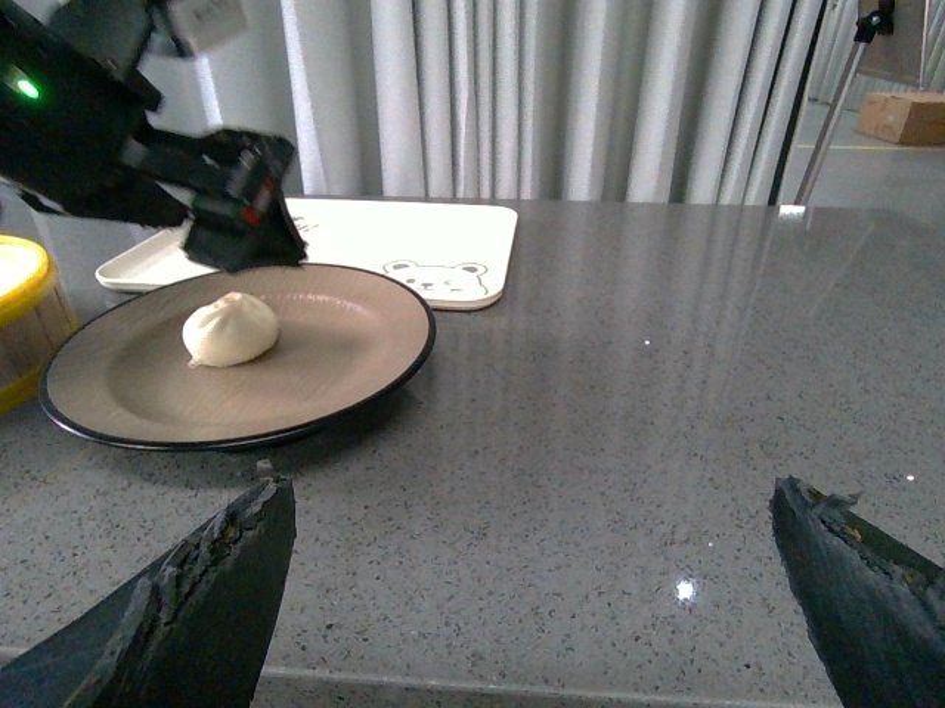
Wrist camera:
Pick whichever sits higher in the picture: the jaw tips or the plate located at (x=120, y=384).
The plate located at (x=120, y=384)
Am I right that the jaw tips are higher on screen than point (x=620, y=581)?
Yes
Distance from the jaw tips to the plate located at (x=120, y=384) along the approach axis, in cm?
20.8 centimetres
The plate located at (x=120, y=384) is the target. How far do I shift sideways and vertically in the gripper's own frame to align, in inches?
Left by 8.3 inches; down by 4.3 inches
